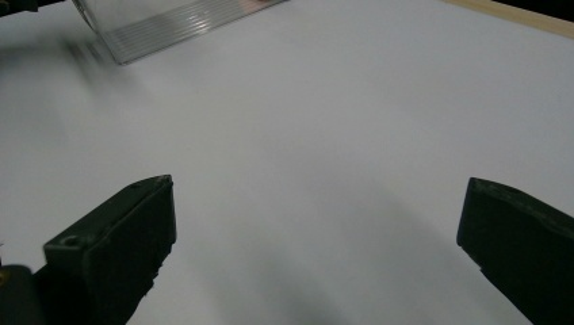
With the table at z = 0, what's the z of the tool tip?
around 7.5 centimetres
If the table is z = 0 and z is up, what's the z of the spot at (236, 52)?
around 0.0 centimetres
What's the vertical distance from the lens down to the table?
around 16.5 centimetres
